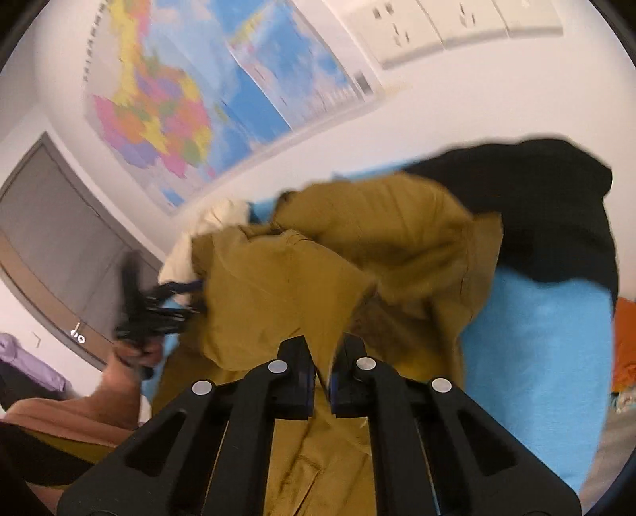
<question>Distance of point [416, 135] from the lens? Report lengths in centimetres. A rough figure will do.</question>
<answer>It's 27 cm away.</answer>
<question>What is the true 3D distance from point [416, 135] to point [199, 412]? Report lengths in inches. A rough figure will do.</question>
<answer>About 13 in, straight-line.</answer>
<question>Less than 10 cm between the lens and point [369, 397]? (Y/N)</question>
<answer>Y</answer>
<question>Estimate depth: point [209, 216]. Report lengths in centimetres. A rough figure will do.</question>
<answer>It's roughly 53 cm from the lens.</answer>
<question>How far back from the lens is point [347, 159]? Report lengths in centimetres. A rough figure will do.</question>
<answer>Close to 35 cm.</answer>
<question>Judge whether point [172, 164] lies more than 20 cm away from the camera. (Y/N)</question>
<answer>Y</answer>
